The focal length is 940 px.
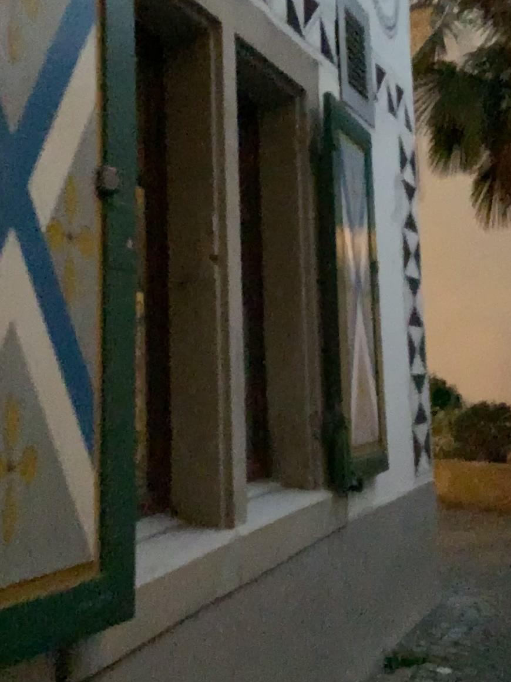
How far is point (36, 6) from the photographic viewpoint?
174 cm

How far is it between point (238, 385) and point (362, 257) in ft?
4.69

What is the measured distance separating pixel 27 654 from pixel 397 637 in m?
2.80

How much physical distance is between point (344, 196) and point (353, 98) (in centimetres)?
55

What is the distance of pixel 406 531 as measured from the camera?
15.3 ft

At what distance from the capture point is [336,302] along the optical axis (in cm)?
384

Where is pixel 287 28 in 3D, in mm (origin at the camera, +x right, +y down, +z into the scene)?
(121, -1165, 3447)

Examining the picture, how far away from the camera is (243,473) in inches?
127

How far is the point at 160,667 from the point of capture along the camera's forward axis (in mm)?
2330

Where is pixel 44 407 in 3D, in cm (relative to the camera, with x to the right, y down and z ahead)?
(-39, 12, 174)

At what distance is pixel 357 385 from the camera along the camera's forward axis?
398 centimetres

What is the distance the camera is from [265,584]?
9.69ft

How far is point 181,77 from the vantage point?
2.86 meters

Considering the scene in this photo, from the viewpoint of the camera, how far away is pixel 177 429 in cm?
285

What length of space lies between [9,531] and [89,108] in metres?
0.84

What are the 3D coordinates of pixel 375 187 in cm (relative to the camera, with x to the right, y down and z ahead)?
(56, -72, 437)

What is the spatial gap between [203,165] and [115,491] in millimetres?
1236

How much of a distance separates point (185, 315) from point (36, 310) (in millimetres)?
1137
